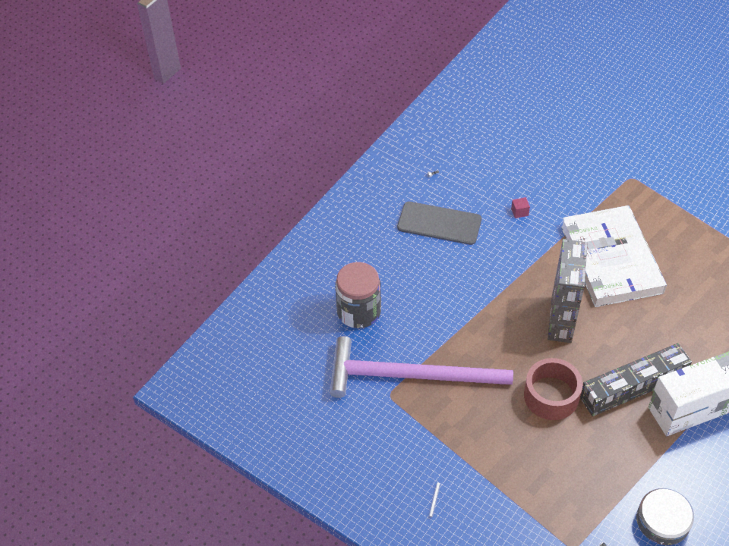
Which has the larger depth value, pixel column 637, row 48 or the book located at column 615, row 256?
Looks like pixel column 637, row 48.

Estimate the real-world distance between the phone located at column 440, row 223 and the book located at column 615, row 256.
Approximately 1.1 feet.

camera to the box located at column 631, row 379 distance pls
Roughly 6.2 feet from the viewpoint.

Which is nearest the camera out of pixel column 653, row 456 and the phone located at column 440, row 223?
That's pixel column 653, row 456.

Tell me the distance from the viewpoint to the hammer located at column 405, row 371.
The hammer located at column 405, row 371 sits about 6.4 feet away.

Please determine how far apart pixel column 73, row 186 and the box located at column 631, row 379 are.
Roughly 7.0 feet in a straight line.

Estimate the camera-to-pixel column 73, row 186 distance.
Close to 11.4 feet.

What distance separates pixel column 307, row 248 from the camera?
7.0 feet from the camera.

